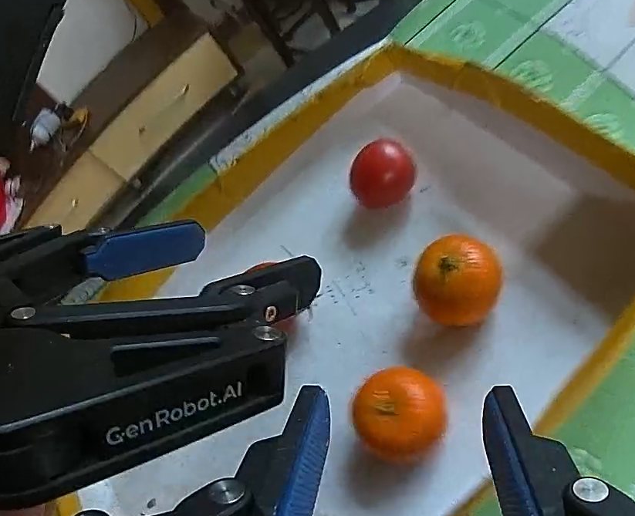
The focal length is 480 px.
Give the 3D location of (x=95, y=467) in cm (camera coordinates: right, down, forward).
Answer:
(-4.5, 3.9, 7.9)

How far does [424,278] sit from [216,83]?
1.676 metres

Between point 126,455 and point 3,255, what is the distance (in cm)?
10.4

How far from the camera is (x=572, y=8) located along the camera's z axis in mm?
217

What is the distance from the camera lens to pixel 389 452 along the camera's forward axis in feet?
0.516

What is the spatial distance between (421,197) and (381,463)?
4.90 inches

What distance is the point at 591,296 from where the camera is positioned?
0.548 feet

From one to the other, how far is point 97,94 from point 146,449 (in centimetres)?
195.1

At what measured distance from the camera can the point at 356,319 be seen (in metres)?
0.212

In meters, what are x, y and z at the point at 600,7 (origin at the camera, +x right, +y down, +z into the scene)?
(0.153, -0.147, 0.208)

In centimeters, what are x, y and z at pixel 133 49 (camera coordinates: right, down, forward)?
(-80.1, -86.4, 176.1)

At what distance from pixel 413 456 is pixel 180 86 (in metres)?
1.671

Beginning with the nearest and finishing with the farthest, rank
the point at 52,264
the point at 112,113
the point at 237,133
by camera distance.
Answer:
the point at 52,264 → the point at 237,133 → the point at 112,113

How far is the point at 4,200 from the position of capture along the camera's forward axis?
62.12 inches

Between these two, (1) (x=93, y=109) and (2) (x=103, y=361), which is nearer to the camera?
(2) (x=103, y=361)

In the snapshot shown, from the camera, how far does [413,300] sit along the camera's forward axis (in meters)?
0.203

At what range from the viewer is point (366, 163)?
0.703ft

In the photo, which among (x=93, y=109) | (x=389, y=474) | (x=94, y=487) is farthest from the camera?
(x=93, y=109)

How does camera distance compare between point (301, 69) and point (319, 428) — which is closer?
point (319, 428)

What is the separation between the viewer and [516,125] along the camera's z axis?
196mm

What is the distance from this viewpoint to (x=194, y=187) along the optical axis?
271 millimetres

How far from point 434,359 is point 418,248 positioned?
2.07 inches

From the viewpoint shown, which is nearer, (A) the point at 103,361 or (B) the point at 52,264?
(A) the point at 103,361
